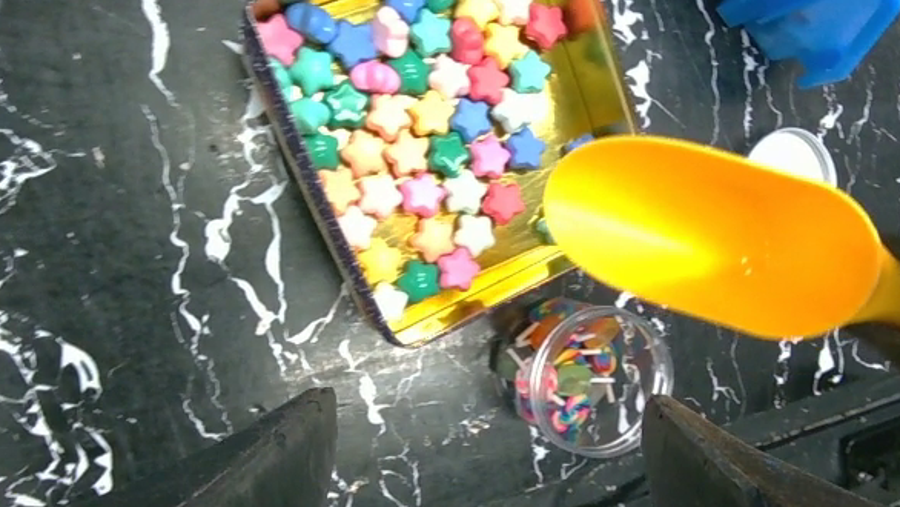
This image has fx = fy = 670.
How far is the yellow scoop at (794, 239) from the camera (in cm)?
23.2
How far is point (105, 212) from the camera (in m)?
0.313
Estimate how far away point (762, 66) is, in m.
0.441
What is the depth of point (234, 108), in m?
0.327
